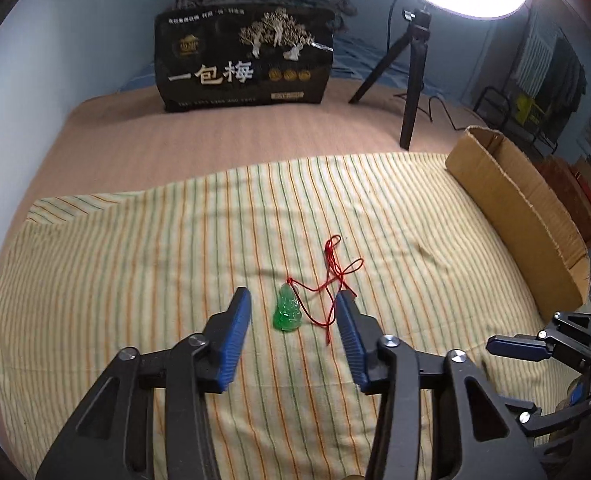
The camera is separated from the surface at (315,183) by 0.210 metres.
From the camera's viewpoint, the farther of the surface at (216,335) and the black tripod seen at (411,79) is the black tripod seen at (411,79).
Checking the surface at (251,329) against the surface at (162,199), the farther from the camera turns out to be the surface at (162,199).
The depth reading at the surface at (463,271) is 0.174 metres.
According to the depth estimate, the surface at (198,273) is 0.150 metres from the camera.
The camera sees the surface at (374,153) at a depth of 0.254 metres.
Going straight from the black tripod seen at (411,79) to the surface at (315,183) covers 0.210 metres.
